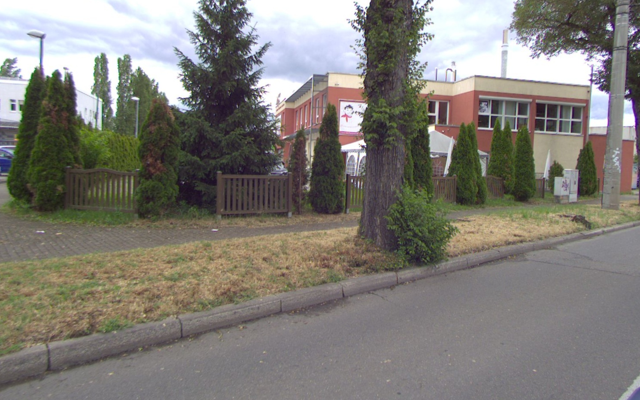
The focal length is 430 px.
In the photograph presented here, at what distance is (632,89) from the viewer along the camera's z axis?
18.2 m

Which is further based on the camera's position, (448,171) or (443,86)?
(443,86)

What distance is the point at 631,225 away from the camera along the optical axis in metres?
13.6

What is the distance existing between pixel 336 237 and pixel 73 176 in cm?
698

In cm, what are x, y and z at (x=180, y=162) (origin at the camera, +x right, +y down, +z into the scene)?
(-359, -92, 1086)

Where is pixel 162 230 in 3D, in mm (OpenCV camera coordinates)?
(-3180, 590, 8609)

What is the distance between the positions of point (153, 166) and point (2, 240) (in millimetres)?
3116

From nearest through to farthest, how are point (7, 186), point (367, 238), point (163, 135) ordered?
point (367, 238) → point (163, 135) → point (7, 186)

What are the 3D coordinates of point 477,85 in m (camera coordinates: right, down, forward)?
(9.73, -6.84, 26.21)

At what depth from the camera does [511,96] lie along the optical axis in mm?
26741

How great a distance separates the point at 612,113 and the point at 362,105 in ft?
45.8

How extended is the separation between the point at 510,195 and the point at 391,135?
16227 mm

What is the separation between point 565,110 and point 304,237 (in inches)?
1081

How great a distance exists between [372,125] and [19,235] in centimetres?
639

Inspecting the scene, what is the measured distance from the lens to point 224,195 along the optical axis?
1015 cm

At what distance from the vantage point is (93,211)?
31.5 feet

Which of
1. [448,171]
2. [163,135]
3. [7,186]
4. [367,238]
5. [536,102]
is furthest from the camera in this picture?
[536,102]

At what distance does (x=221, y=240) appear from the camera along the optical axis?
6802 mm

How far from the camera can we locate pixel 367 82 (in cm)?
655

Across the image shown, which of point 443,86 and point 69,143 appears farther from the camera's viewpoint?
point 443,86

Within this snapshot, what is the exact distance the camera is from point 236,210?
10.1 meters

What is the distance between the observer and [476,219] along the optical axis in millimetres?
11292

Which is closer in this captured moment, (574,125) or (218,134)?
(218,134)
